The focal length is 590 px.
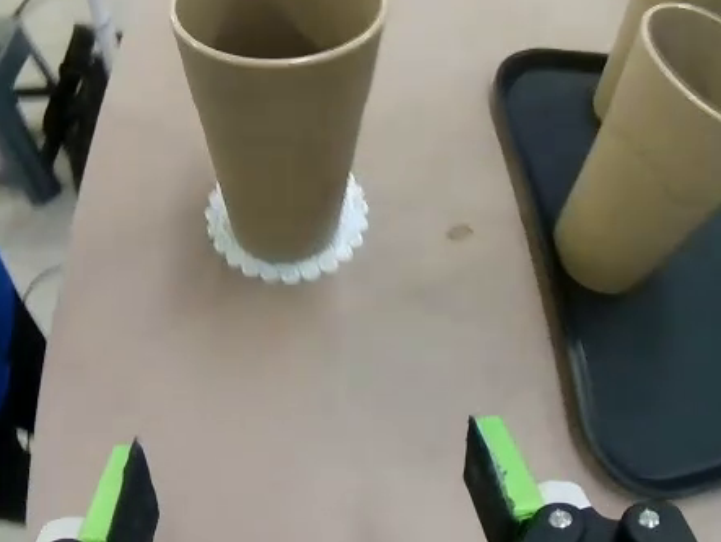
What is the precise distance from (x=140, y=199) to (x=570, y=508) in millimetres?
314

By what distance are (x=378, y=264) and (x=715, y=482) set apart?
9.34 inches

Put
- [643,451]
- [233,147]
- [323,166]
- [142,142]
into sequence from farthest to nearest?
[142,142], [643,451], [323,166], [233,147]

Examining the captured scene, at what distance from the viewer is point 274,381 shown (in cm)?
30.0

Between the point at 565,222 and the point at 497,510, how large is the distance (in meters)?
0.245

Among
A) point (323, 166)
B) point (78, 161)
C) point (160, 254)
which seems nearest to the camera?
point (323, 166)

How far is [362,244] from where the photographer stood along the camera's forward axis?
1.127ft

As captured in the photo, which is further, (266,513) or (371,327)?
(371,327)

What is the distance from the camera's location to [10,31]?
1.109 meters

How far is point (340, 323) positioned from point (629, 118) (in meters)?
0.180

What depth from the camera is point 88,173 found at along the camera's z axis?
353 millimetres

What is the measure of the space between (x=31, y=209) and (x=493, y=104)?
4.339ft

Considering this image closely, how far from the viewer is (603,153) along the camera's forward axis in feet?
0.891

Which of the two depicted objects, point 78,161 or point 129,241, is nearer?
point 129,241

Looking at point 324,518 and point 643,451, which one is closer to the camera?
point 324,518

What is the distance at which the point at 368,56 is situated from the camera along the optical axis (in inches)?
8.41

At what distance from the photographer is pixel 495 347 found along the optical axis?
12.59 inches

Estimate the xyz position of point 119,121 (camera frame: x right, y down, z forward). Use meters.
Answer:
(-0.167, -0.104, 0.378)

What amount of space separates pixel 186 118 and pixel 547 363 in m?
0.281

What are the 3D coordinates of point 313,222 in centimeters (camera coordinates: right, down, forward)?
(-2.4, -2.5, 29.9)

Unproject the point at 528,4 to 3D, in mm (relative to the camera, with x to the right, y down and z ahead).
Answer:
(158, -242, 489)

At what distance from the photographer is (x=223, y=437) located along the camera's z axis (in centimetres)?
28.3

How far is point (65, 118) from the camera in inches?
49.54
